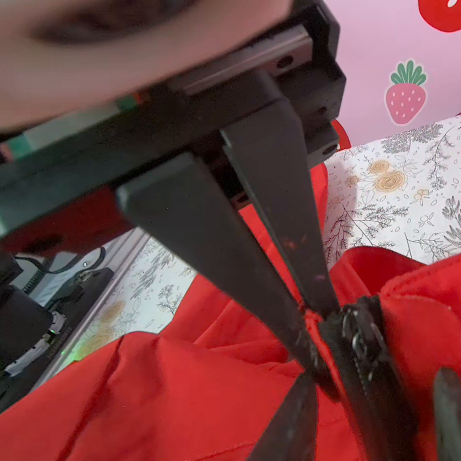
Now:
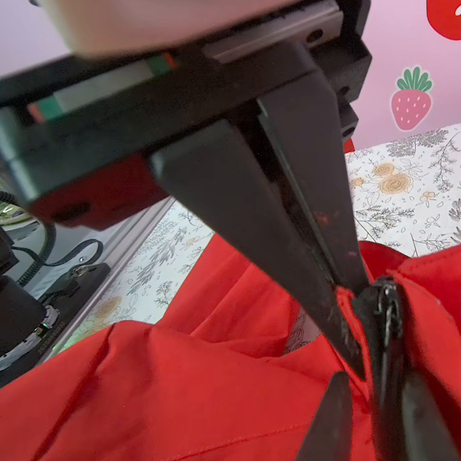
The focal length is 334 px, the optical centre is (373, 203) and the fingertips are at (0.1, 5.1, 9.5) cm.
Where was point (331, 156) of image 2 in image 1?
[297, 181]
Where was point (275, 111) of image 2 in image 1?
[238, 142]
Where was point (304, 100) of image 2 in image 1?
[268, 130]
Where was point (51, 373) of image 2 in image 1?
[66, 384]
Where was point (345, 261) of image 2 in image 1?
[313, 284]
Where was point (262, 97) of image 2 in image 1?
[226, 129]
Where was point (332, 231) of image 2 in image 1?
[300, 256]
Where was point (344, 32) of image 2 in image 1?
[316, 56]
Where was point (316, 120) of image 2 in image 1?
[281, 148]
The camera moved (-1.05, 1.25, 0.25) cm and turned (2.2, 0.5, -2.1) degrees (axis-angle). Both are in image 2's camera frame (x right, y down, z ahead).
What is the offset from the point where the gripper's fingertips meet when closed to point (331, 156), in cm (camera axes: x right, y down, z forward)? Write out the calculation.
In image 1: (297, 181)
Lens distortion: small
Corrected for the turn = (297, 181) rotated by (-2.2, -0.5, 2.1) degrees = (295, 191)
Disparity in x = 295 - 331 = -36 px
Pixels from centre = 295 - 373 = -78 px
Depth = (focal length * move right - pixels from centre * move ahead) / disparity = (334 * (-1.05) - (-78) * 0.25) / (-36) = (-350.7 - (-19.5)) / (-36) = -331.2 / (-36) = 9.2 cm
Right of the camera = (x - centre x) * depth / focal length = (331 - 373) * 9.2 / 334 = -1.2 cm
Down from the camera = (y - centre y) * depth / focal length = (156 - 203) * 9.2 / 334 = -1.3 cm
Offset = (right, down, depth) - fingertips = (-1.2, -1.3, 9.2) - (0.1, 5.1, 9.5) = (-1.3, -6.4, -0.3) cm
Would closing now pinch that exact spot? no
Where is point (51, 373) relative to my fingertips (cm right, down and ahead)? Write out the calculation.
In image 1: (66, 384)
Lens distortion: small, but non-square pixels can throw off triangulation
Estimated depth ~ 16.9 cm
Right of the camera ~ -16.4 cm
Down from the camera ~ 8.1 cm
Offset = (right, down, depth) - fingertips = (-16.4, 8.1, 16.9) - (0.1, 5.1, 9.5) = (-16.5, 3.0, 7.4) cm
Would closing now pinch that exact spot? no
